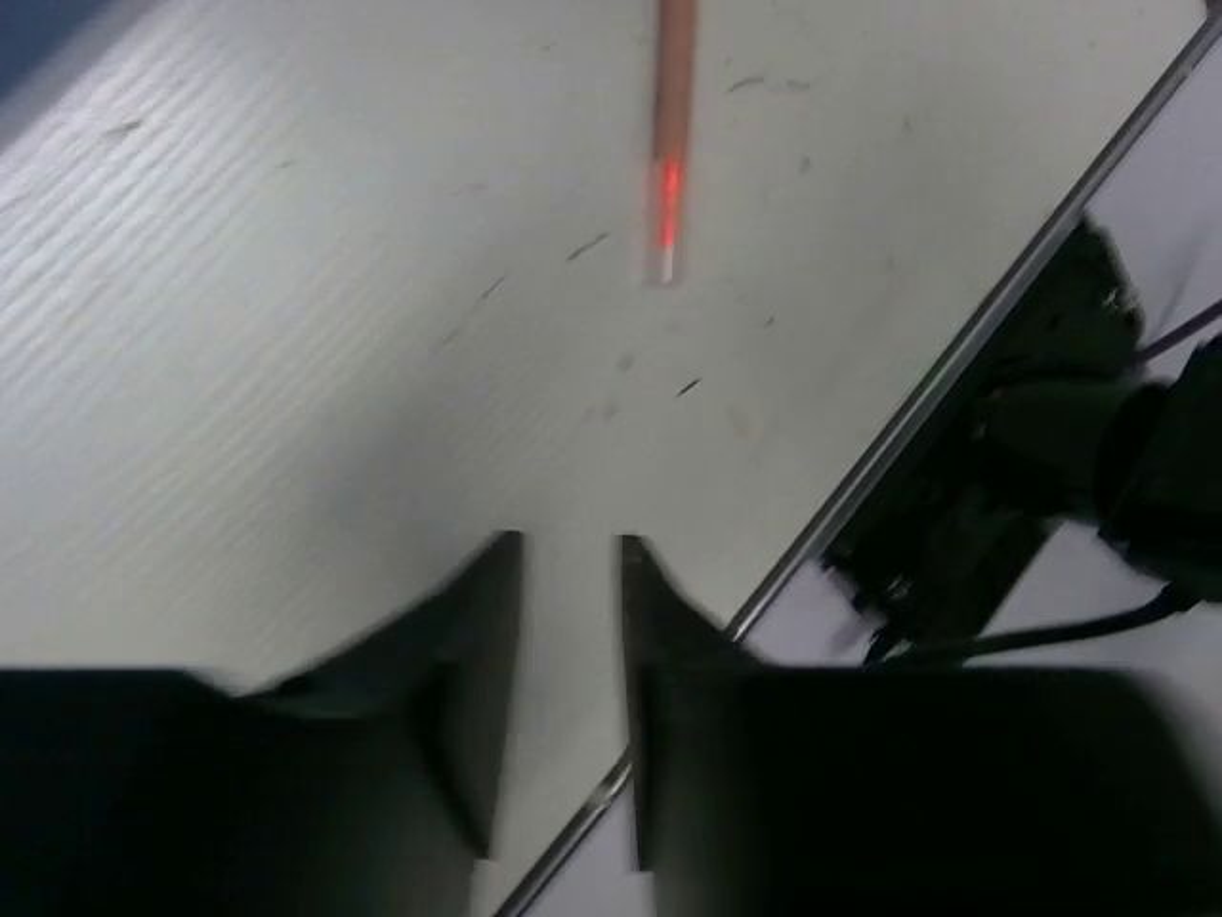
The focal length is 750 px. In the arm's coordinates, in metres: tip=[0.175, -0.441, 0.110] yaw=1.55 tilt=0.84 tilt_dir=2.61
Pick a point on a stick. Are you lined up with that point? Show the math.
Stick: pixel (669, 134)
Going straight down, the gripper lands at: (437, 474)
Gap right in the image ~ 0.075 m
Gap up in the image ~ 0.105 m
Image right, in the arm's axes = (cos(yaw), sin(yaw)) = (cos(1.55), sin(1.55)) = (0.021, 1.000)
Image up, in the arm's axes = (-sin(yaw), cos(yaw)) = (-1.000, 0.021)
Move = gap right * image right + gap up * image up = 0.075 * (0.021, 1.000) + 0.105 * (-1.000, 0.021) = (-0.103, 0.077) m
Goal = tip + move = (0.175, -0.441) + (-0.103, 0.077) = (0.072, -0.364) m
Distance to move = sqrt((-0.103)**2 + 0.077**2) = 0.129 m
Lined up (within 0.02 m)? 0.129 >= 0.02, so no
